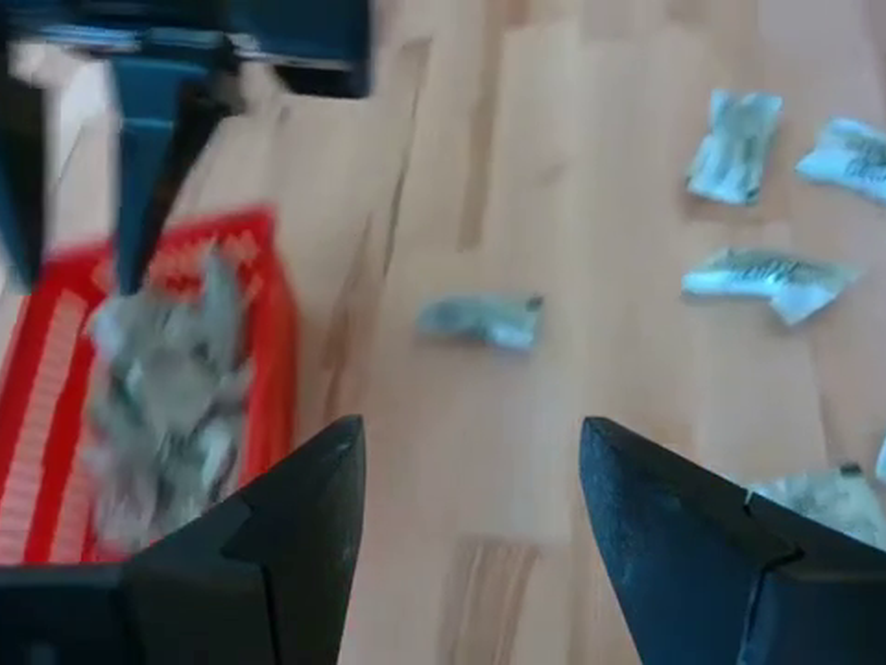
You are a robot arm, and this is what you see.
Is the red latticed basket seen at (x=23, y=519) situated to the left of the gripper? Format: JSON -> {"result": true}
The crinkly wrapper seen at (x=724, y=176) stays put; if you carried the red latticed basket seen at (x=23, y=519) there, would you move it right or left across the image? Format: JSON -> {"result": "right"}
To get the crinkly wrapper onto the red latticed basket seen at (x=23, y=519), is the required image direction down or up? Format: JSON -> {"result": "down"}
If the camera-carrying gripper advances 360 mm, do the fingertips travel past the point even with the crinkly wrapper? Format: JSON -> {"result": true}
